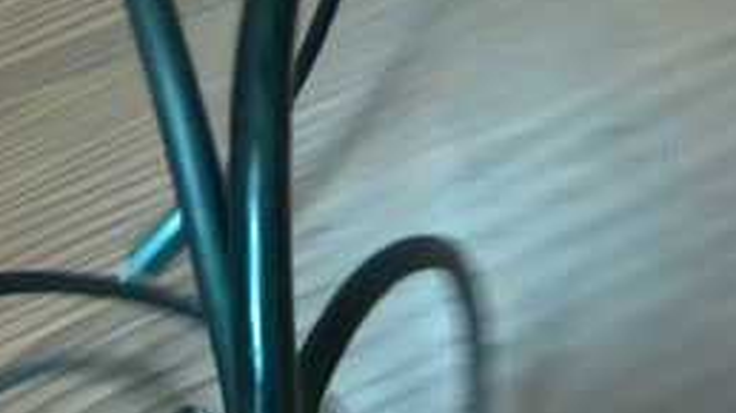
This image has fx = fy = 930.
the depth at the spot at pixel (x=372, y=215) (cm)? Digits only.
28.9

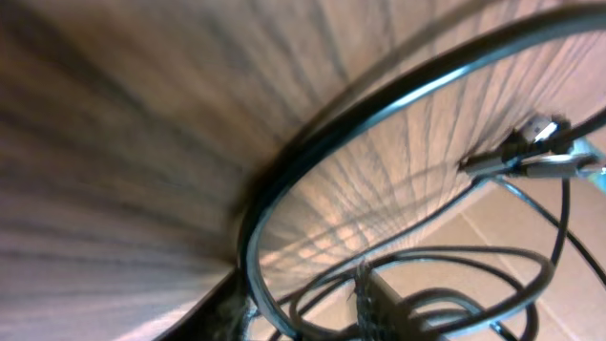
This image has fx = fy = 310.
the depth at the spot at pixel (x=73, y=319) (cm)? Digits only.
6.6

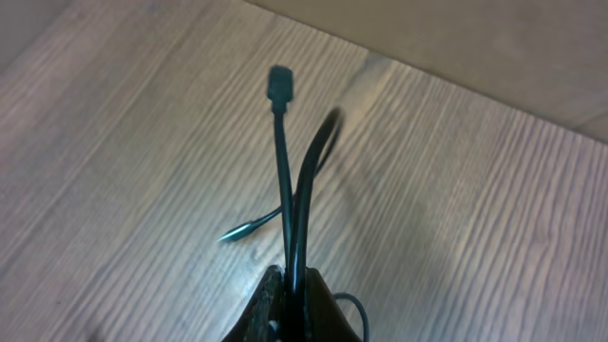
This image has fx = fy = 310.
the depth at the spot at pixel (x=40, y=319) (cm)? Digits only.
27.5

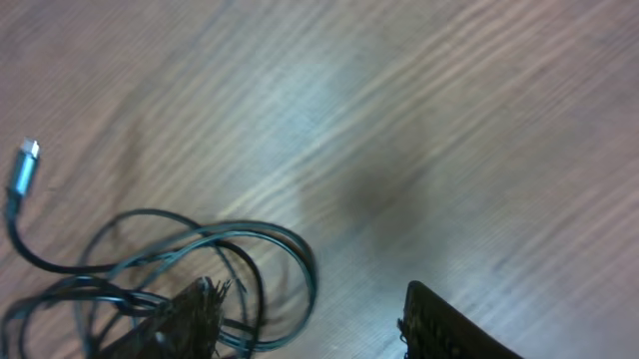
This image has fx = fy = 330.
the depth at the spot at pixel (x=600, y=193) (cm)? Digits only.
23.9

